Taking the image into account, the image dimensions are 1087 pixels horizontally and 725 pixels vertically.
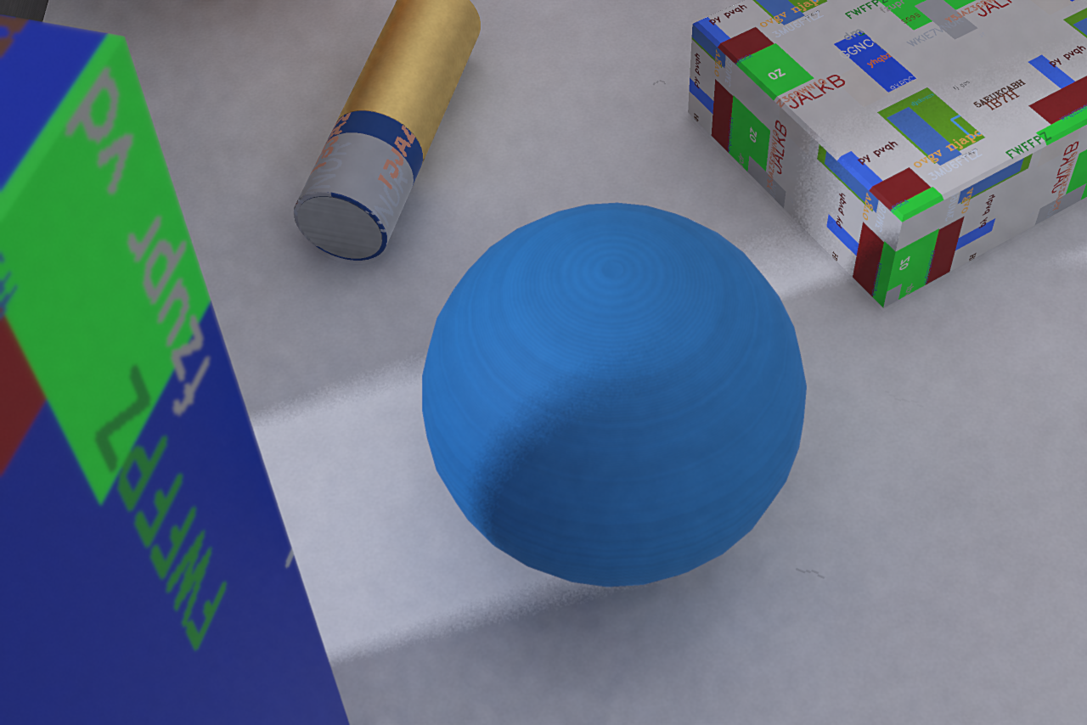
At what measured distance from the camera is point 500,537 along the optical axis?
257 mm

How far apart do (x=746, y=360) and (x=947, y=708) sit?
0.247 feet

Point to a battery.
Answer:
[386, 128]

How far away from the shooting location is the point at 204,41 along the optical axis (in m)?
0.381

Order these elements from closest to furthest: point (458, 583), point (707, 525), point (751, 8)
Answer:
point (707, 525), point (458, 583), point (751, 8)

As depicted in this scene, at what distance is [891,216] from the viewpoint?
0.303 m

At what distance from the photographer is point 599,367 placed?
237 millimetres

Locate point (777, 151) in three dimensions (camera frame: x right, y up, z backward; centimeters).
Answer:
(5.0, 4.5, -33.1)

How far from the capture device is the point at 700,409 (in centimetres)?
23.9

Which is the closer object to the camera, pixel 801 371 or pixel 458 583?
pixel 801 371

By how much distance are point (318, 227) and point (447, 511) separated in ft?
0.238

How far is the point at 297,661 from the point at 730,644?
0.347ft

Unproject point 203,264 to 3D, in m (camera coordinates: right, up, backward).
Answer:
(-0.074, 0.021, -0.337)

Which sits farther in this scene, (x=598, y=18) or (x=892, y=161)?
(x=598, y=18)

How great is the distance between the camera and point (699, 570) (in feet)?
0.940

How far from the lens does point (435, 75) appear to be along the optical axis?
0.346 m

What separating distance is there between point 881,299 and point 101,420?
21.9 centimetres

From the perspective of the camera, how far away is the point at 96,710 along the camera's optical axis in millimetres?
140
